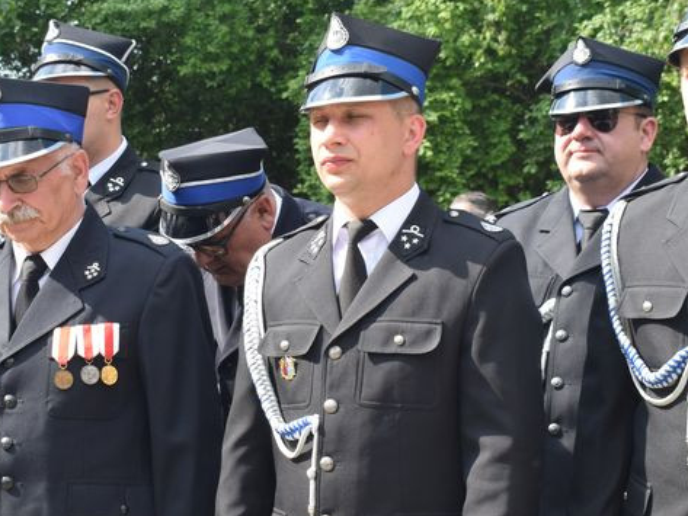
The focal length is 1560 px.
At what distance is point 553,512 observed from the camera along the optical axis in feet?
12.3

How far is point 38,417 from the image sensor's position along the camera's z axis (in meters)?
3.64

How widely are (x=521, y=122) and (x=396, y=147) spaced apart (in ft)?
71.8

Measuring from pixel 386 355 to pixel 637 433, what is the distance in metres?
0.56

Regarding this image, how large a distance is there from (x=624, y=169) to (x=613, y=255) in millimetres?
1079

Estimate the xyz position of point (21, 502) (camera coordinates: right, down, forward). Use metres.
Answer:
(-0.76, 0.58, 3.63)

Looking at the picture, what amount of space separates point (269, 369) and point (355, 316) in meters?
0.25

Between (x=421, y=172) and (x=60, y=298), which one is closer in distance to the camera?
(x=60, y=298)

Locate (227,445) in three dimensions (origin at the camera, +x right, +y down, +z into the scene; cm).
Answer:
(-26, 42, 351)

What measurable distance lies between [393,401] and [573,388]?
2.50 ft

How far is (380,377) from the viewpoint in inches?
130

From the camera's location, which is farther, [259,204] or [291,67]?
[291,67]

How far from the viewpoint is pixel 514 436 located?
3.22 m

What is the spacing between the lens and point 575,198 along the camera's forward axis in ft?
14.8

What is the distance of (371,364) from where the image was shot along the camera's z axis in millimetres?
3325

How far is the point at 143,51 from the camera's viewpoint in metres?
25.9

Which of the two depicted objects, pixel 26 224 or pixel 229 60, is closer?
pixel 26 224

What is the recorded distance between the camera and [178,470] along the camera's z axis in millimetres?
3633

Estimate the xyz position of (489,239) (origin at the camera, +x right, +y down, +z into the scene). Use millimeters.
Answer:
(311, -40, 3402)

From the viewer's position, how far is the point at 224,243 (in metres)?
4.49

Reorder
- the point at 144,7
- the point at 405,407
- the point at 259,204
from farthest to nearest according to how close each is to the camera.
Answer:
the point at 144,7, the point at 259,204, the point at 405,407

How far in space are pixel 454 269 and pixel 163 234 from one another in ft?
4.43

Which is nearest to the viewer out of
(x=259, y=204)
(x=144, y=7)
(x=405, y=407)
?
(x=405, y=407)
